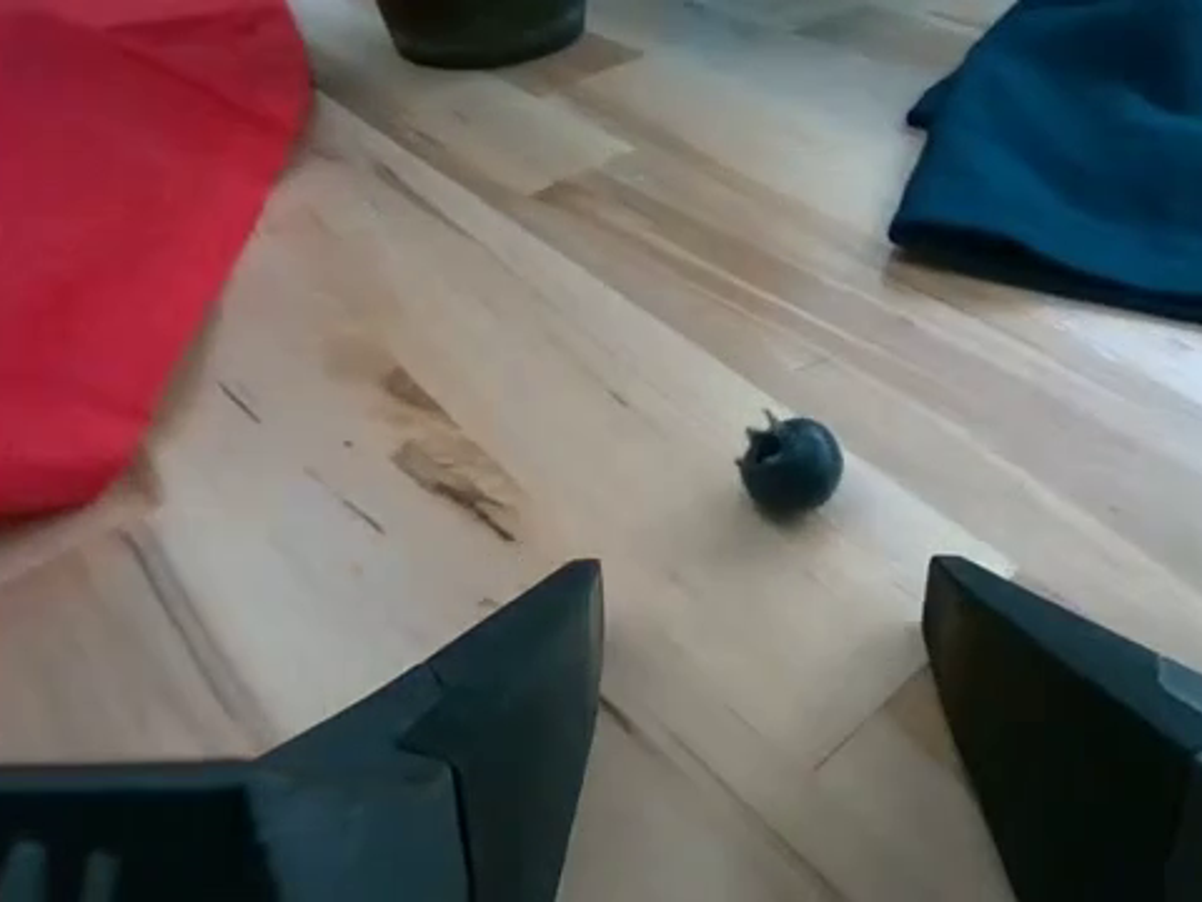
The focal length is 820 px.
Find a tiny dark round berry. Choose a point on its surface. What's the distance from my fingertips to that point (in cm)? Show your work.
Where the fingertips would meet: pixel (779, 591), depth ≈ 10.9 cm
Tiny dark round berry: pixel (790, 469), depth ≈ 11.8 cm
Ahead = object depth - fingertip depth = 11.8 - 10.9 = 0.9 cm
Right of the fingertips ≈ 0.2 cm
Down from the fingertips ≈ -1.6 cm
Straight-line distance = sqrt(ahead^2 + right^2 + down^2) = sqrt(0.9^2 + 0.2^2 + (-1.6)^2) = 1.8 cm
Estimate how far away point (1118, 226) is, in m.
0.174
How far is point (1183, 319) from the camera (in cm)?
15.6
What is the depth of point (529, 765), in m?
0.074
